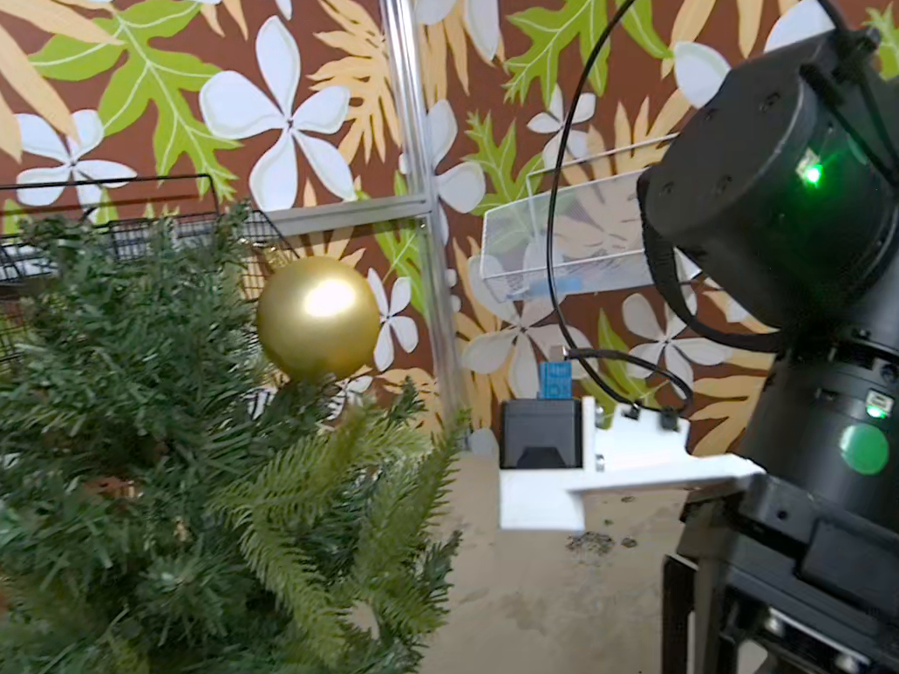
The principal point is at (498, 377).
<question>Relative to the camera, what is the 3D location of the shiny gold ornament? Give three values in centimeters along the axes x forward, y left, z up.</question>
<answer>(26.3, 8.0, 2.6)</answer>
